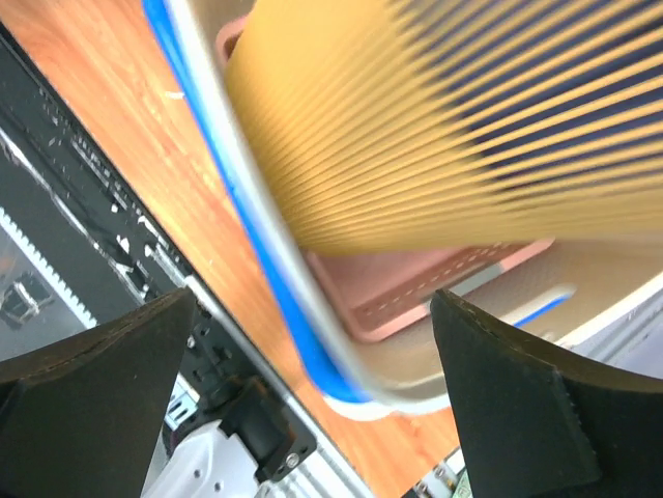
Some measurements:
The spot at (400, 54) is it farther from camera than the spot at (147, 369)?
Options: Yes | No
Yes

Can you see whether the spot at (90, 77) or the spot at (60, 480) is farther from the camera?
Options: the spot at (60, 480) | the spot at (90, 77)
the spot at (90, 77)

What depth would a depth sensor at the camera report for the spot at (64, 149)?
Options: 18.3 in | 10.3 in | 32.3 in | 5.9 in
18.3 in

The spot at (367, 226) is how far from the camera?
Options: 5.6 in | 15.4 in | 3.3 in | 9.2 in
9.2 in

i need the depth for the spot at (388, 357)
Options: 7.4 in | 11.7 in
11.7 in

